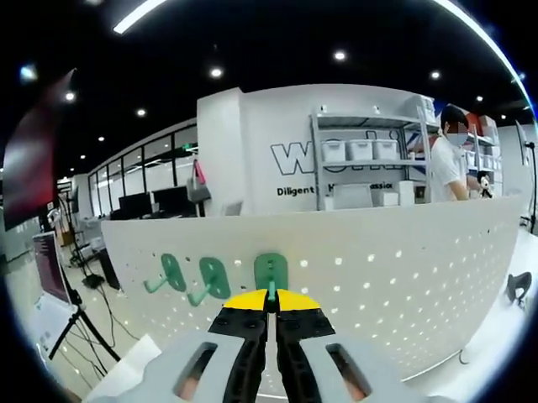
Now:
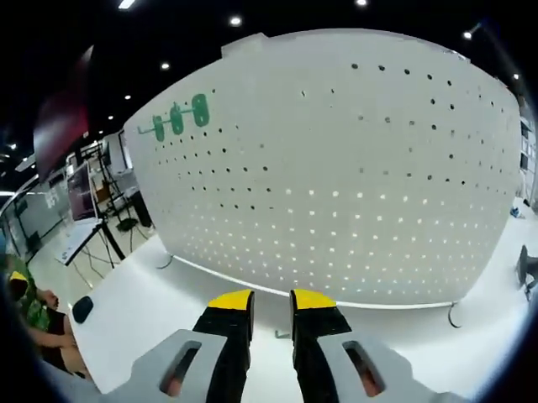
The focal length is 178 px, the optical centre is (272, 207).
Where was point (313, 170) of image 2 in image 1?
[396, 331]
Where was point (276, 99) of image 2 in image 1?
[390, 285]
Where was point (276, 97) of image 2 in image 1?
[392, 284]
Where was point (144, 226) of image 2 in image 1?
[111, 286]
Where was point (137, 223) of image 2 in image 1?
[104, 282]
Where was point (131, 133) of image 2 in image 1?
[115, 245]
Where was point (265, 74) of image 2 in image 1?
[389, 256]
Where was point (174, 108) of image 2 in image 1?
[211, 263]
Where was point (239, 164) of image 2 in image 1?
hidden
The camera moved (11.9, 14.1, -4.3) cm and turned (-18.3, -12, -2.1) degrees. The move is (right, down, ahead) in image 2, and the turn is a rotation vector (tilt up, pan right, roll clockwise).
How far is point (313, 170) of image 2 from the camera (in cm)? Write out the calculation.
In image 1: (396, 331)
Lens distortion: too large to triangulate
Depth by eye ~ 17.3 cm
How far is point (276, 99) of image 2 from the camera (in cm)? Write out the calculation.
In image 1: (390, 285)
Lens distortion: too large to triangulate
Depth by eye ~ 15.1 cm
